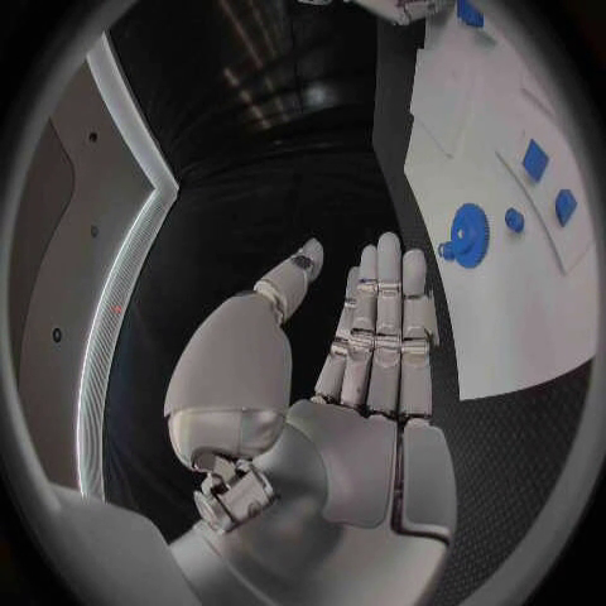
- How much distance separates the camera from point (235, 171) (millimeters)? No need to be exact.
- 1218 mm
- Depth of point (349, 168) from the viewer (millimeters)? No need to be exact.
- 945 mm
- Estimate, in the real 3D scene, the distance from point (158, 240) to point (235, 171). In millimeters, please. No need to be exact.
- 808 mm
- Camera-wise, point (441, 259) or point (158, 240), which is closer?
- point (441, 259)
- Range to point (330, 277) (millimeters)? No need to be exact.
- 704 mm
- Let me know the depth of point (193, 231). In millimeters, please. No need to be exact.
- 1027 mm
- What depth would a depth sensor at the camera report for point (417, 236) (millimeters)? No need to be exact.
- 295 mm
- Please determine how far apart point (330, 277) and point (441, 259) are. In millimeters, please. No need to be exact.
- 507 mm
